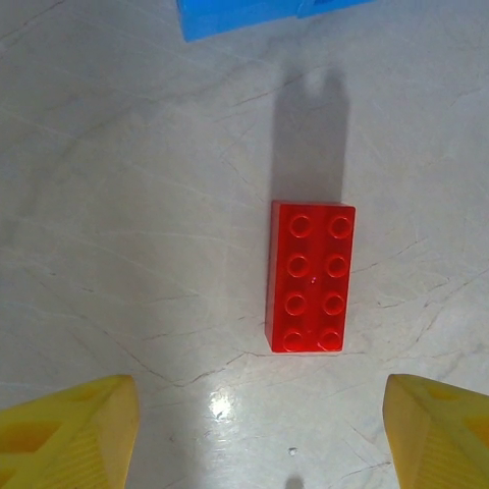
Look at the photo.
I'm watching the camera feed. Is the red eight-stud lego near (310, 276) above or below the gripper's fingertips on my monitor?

above

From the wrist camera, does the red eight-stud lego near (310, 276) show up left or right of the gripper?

right

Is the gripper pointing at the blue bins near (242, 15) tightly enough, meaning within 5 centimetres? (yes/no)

no

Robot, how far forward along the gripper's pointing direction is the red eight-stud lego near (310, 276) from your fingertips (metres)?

0.073 metres

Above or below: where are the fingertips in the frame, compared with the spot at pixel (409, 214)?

below

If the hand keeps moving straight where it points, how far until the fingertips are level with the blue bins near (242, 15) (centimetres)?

7.7 centimetres

